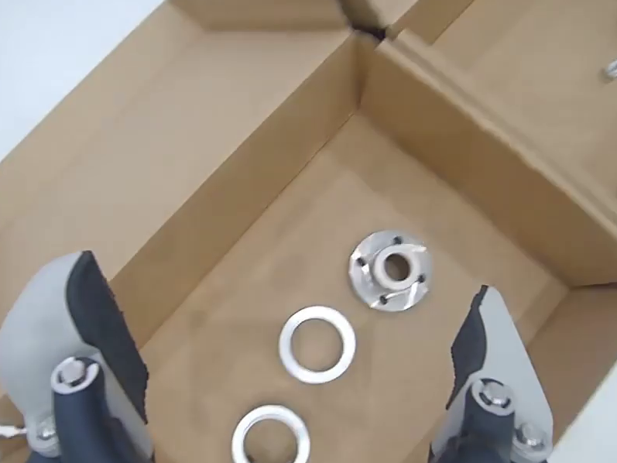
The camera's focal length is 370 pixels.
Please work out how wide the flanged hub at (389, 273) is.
56 mm.
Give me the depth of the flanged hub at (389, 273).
246 mm.
